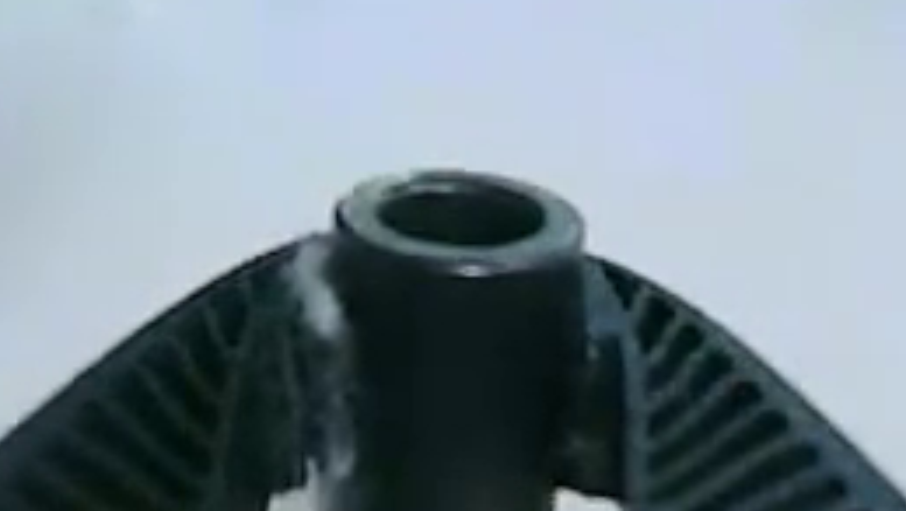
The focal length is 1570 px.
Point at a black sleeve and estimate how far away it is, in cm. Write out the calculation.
Location: (442, 474)
Endpoints: (315, 405), (569, 457)
Apparent size = √((569 - 315)² + (457 - 405)²) = 259 px
Actual size ≈ 2.0 cm
Distance from the camera = focal length · actual size / apparent size = 1570 · 2.0 / 259 = 12.1 cm
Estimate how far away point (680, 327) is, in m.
0.12
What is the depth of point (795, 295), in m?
0.33
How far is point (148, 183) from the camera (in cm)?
35.6
